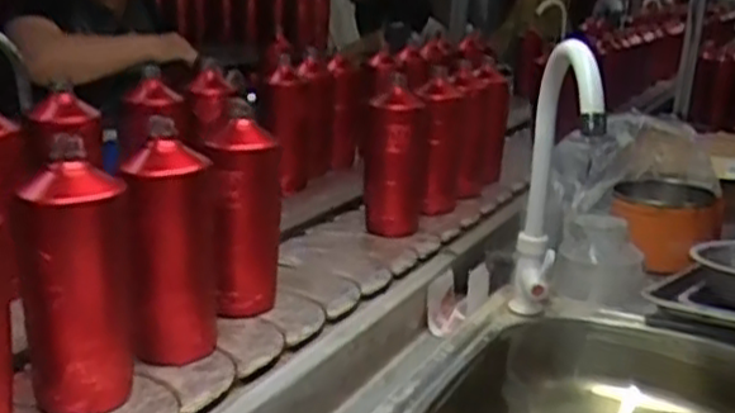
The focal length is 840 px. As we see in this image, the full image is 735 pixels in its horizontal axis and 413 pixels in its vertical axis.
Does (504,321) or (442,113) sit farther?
(442,113)

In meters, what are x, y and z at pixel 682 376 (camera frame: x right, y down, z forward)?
(0.356, 0.193, 0.936)

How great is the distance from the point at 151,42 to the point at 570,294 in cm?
126.1

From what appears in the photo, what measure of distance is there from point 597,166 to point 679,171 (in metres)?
0.155

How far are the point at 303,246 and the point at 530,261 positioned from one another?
0.975ft

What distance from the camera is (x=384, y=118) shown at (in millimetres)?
1109

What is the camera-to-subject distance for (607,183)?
3.857 feet

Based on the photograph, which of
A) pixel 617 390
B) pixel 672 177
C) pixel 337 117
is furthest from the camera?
pixel 337 117

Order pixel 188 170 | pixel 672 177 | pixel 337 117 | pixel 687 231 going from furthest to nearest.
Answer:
pixel 337 117, pixel 672 177, pixel 687 231, pixel 188 170

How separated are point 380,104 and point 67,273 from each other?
57.4 centimetres

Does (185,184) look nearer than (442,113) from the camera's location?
Yes

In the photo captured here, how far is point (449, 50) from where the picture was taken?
1.989m

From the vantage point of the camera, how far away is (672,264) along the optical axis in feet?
3.912

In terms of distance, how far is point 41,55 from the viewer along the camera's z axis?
1.897 meters

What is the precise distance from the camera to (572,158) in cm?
113.9

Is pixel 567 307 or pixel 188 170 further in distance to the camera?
pixel 567 307

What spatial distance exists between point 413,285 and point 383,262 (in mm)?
79

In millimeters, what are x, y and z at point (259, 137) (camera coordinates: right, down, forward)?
(-108, -69, 842)

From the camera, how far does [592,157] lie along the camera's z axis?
115.0cm

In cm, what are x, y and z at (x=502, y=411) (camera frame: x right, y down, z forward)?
(16.1, 24.4, 99.4)

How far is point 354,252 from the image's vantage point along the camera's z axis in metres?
1.056

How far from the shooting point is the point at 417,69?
1766 mm

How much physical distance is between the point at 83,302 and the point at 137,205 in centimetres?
9.2
